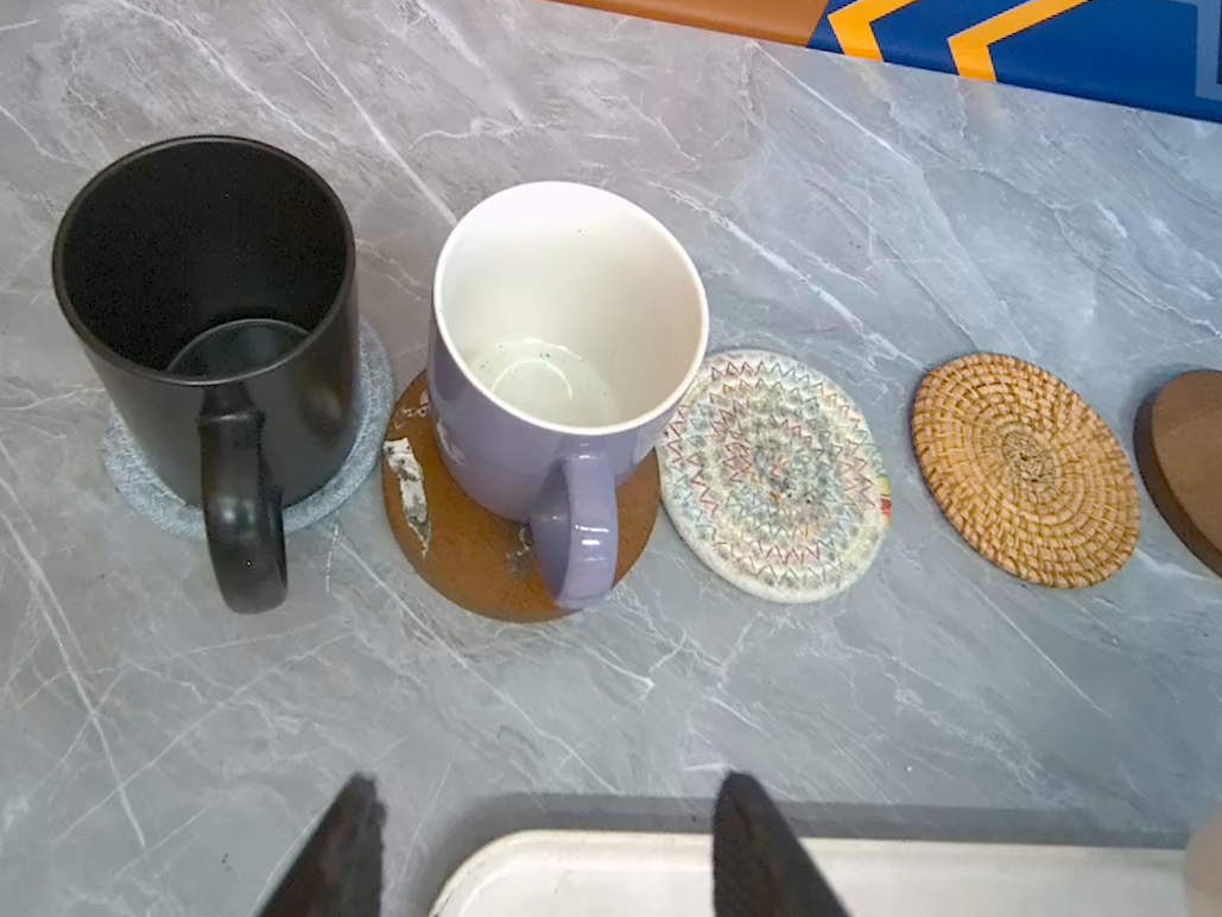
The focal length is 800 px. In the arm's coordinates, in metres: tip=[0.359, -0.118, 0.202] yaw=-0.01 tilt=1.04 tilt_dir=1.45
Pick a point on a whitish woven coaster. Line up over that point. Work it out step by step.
Whitish woven coaster: pixel (773, 476)
Where the gripper would land: (427, 882)
Error right in the image ≈ 0.133 m
Error up in the image ≈ 0.135 m
Image right, in the arm's axes = (cos(yaw), sin(yaw)) = (cos(-0.01), sin(-0.01)) = (1.000, -0.010)
Image up, in the arm's axes = (-sin(yaw), cos(yaw)) = (0.010, 1.000)
Move = error right × image right + error up × image up = 0.133 × (1.000, -0.010) + 0.135 × (0.010, 1.000) = (0.134, 0.134) m
New position = tip + move = (0.359, -0.118) + (0.134, 0.134) = (0.493, 0.016) m
Length of the move = √(0.134² + 0.134²) = 0.190 m
Lined up before moving (within 0.02 m)? 0.190 ≥ 0.02, so no
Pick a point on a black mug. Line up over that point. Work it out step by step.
Black mug: pixel (203, 269)
Where the gripper would land: (427, 882)
Error right in the image ≈ -0.096 m
Error up in the image ≈ 0.173 m
Image right, in the arm's axes = (cos(yaw), sin(yaw)) = (cos(-0.01), sin(-0.01)) = (1.000, -0.010)
Image up, in the arm's axes = (-sin(yaw), cos(yaw)) = (0.010, 1.000)
Move = error right × image right + error up × image up = -0.096 × (1.000, -0.010) + 0.173 × (0.010, 1.000) = (-0.094, 0.174) m
New position = tip + move = (0.359, -0.118) + (-0.094, 0.174) = (0.265, 0.056) m
Length of the move = √((-0.094)² + 0.174²) = 0.198 m
Lined up before moving (within 0.02 m)? 0.198 ≥ 0.02, so no
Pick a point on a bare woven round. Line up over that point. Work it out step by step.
Bare woven round: pixel (1026, 466)
Where the gripper would land: (427, 882)
Error right in the image ≈ 0.258 m
Error up in the image ≈ 0.151 m
Image right, in the arm's axes = (cos(yaw), sin(yaw)) = (cos(-0.01), sin(-0.01)) = (1.000, -0.010)
Image up, in the arm's axes = (-sin(yaw), cos(yaw)) = (0.010, 1.000)
Move = error right × image right + error up × image up = 0.258 × (1.000, -0.010) + 0.151 × (0.010, 1.000) = (0.260, 0.148) m
New position = tip + move = (0.359, -0.118) + (0.260, 0.148) = (0.619, 0.030) m
Length of the move = √(0.260² + 0.148²) = 0.299 m
Lined up before moving (within 0.02 m)? 0.299 ≥ 0.02, so no
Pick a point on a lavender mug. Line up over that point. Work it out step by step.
Lavender mug: pixel (568, 298)
Where the gripper would land: (427, 882)
Error right in the image ≈ 0.036 m
Error up in the image ≈ 0.177 m
Image right, in the arm's axes = (cos(yaw), sin(yaw)) = (cos(-0.01), sin(-0.01)) = (1.000, -0.010)
Image up, in the arm's axes = (-sin(yaw), cos(yaw)) = (0.010, 1.000)
Move = error right × image right + error up × image up = 0.036 × (1.000, -0.010) + 0.177 × (0.010, 1.000) = (0.038, 0.177) m
New position = tip + move = (0.359, -0.118) + (0.038, 0.177) = (0.397, 0.059) m
Length of the move = √(0.038² + 0.177²) = 0.181 m
Lined up before moving (within 0.02 m)? 0.181 ≥ 0.02, so no
